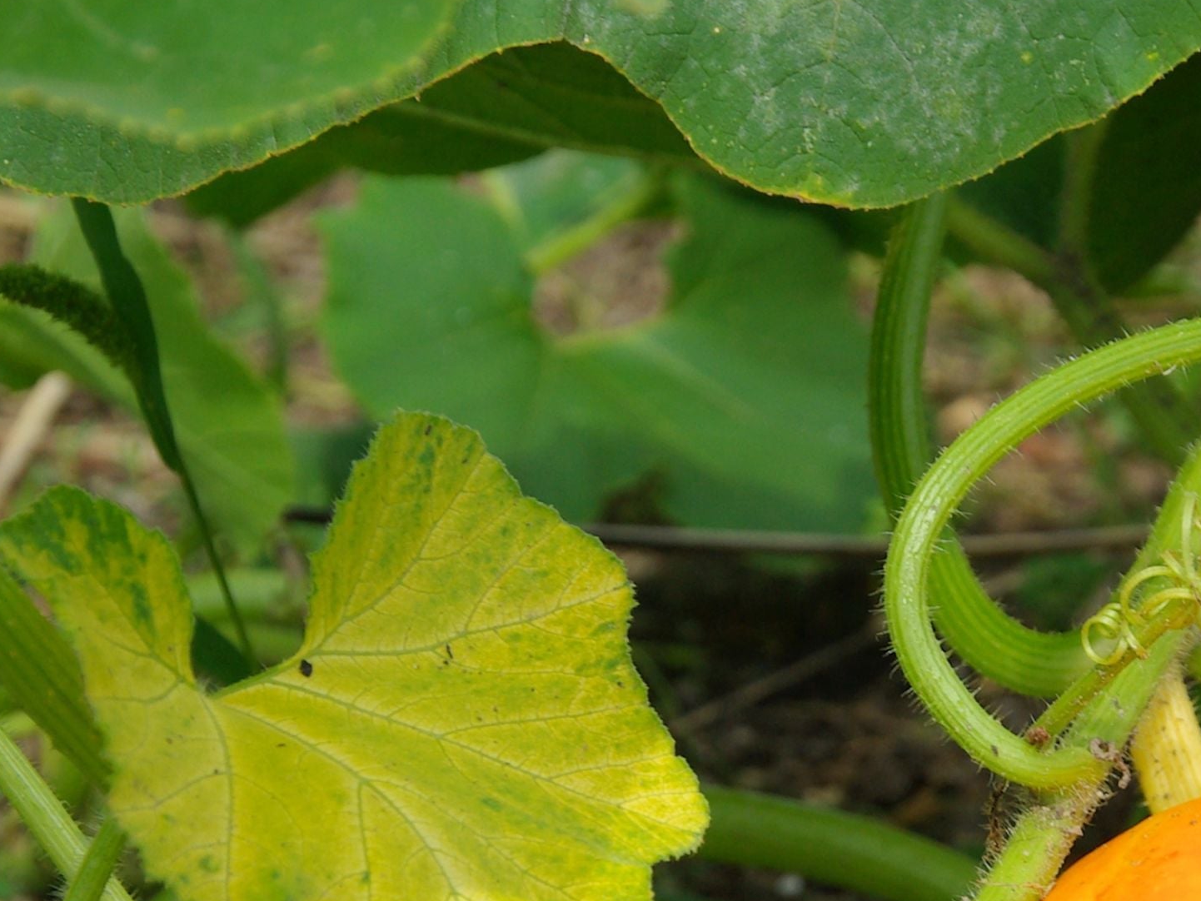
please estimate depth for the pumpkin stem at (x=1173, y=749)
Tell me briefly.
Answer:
The pumpkin stem at (x=1173, y=749) appears at a camera distance of 0.735 m.
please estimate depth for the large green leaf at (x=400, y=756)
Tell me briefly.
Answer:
The large green leaf at (x=400, y=756) appears at a camera distance of 0.653 m.
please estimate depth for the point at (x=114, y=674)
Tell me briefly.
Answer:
The point at (x=114, y=674) appears at a camera distance of 0.629 m.
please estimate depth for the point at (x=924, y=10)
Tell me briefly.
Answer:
The point at (x=924, y=10) appears at a camera distance of 0.729 m.
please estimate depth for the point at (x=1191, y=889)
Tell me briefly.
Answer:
The point at (x=1191, y=889) appears at a camera distance of 0.682 m.
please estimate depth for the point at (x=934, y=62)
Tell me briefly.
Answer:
The point at (x=934, y=62) appears at a camera distance of 0.729 m.
